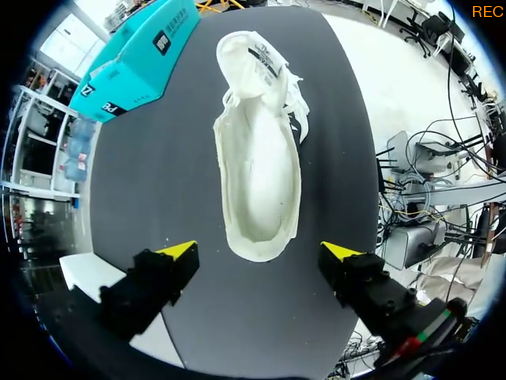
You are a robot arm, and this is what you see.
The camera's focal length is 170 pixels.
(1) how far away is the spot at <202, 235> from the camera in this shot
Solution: 0.245 m
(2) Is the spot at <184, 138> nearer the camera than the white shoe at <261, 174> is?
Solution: no
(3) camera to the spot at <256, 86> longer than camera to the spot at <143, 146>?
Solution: no
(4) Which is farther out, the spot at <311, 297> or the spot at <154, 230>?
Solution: the spot at <154, 230>
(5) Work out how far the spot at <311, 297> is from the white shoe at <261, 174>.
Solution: 0.209 m
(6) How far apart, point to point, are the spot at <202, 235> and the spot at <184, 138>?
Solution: 0.169 m
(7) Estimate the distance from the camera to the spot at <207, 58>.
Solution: 0.285 m
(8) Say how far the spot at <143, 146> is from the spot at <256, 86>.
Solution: 0.278 m
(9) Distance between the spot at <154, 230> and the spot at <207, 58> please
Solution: 0.381 m
